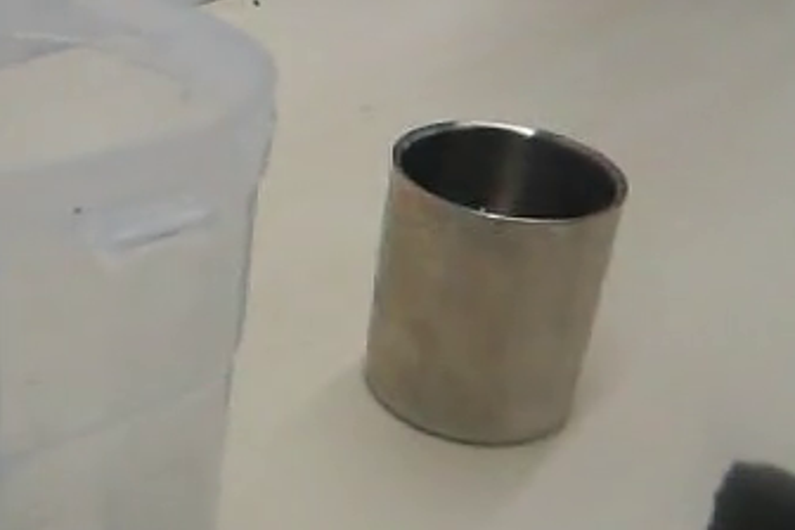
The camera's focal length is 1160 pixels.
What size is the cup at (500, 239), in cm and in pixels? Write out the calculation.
Physical span ≈ 10.3 cm
Edges: (473, 443), (516, 127)
Span in pixels = √((516 - 473)² + (443 - 127)²) = 319 px
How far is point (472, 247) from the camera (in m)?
0.33
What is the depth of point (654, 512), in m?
0.33
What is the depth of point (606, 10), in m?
0.75
